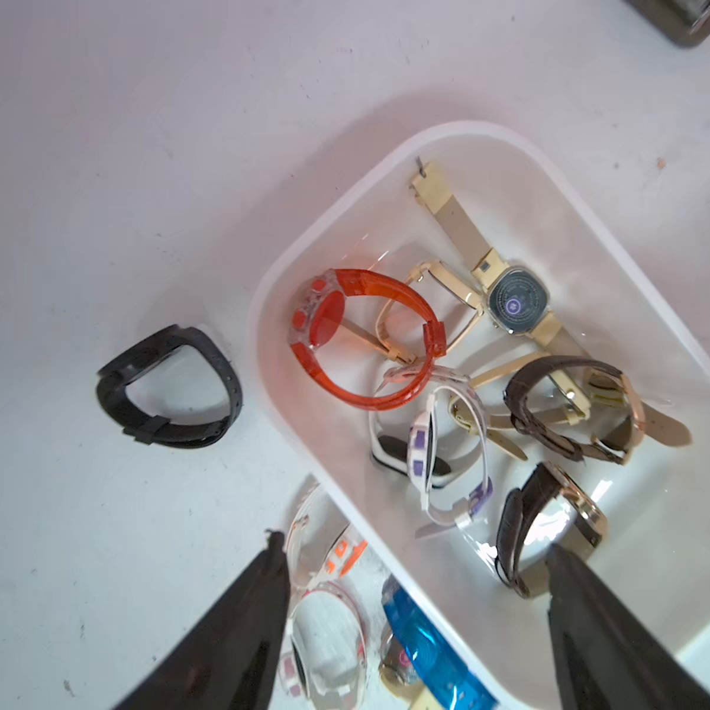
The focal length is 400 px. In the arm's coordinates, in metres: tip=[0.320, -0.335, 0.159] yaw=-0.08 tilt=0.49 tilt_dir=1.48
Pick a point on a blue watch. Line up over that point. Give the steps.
Blue watch: at (434, 645)
Where the gripper would land: (411, 461)
Gap right in the image ≈ 0.011 m
Gap up in the image ≈ -0.082 m
Image right, in the arm's axes = (cos(yaw), sin(yaw)) = (cos(-0.08), sin(-0.08)) = (0.997, -0.080)
Image up, in the arm's axes = (-sin(yaw), cos(yaw)) = (0.080, 0.997)
Move = gap right × image right + gap up × image up = 0.011 × (0.997, -0.080) + (-0.082) × (0.080, 0.997) = (0.004, -0.083) m
Goal = tip + move = (0.320, -0.335) + (0.004, -0.083) = (0.324, -0.418) m
Length of the move = √(0.004² + (-0.083)²) = 0.083 m
Already lined up (within 0.02 m)? 0.083 ≥ 0.02, so no
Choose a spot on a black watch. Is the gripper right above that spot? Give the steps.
Black watch: at (168, 384)
Where the gripper would land: (411, 461)
Gap right in the image ≈ -0.148 m
Gap up in the image ≈ 0.034 m
Image right, in the arm's axes = (cos(yaw), sin(yaw)) = (cos(-0.08), sin(-0.08)) = (0.997, -0.080)
Image up, in the arm's axes = (-sin(yaw), cos(yaw)) = (0.080, 0.997)
Move = gap right × image right + gap up × image up = -0.148 × (0.997, -0.080) + 0.034 × (0.080, 0.997) = (-0.145, 0.046) m
Goal = tip + move = (0.320, -0.335) + (-0.145, 0.046) = (0.175, -0.289) m
Length of the move = √((-0.145)² + 0.046²) = 0.152 m
Lined up (within 0.02 m)? 0.152 ≥ 0.02, so no
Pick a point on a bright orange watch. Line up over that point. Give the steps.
Bright orange watch: at (367, 338)
Where the gripper would land: (411, 461)
Gap right in the image ≈ -0.026 m
Gap up in the image ≈ 0.060 m
Image right, in the arm's axes = (cos(yaw), sin(yaw)) = (cos(-0.08), sin(-0.08)) = (0.997, -0.080)
Image up, in the arm's axes = (-sin(yaw), cos(yaw)) = (0.080, 0.997)
Move = gap right × image right + gap up × image up = -0.026 × (0.997, -0.080) + 0.060 × (0.080, 0.997) = (-0.021, 0.062) m
Goal = tip + move = (0.320, -0.335) + (-0.021, 0.062) = (0.299, -0.273) m
Length of the move = √((-0.021)² + 0.062²) = 0.065 m
Already lined up (within 0.02 m)? 0.065 ≥ 0.02, so no
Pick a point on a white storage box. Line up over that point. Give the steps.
White storage box: at (672, 540)
Where the gripper would land: (411, 461)
Gap right in the image ≈ 0.148 m
Gap up in the image ≈ -0.048 m
Image right, in the arm's axes = (cos(yaw), sin(yaw)) = (cos(-0.08), sin(-0.08)) = (0.997, -0.080)
Image up, in the arm's axes = (-sin(yaw), cos(yaw)) = (0.080, 0.997)
Move = gap right × image right + gap up × image up = 0.148 × (0.997, -0.080) + (-0.048) × (0.080, 0.997) = (0.144, -0.060) m
Goal = tip + move = (0.320, -0.335) + (0.144, -0.060) = (0.464, -0.395) m
Length of the move = √(0.144² + (-0.060)²) = 0.156 m
Already lined up (within 0.02 m)? 0.156 ≥ 0.02, so no
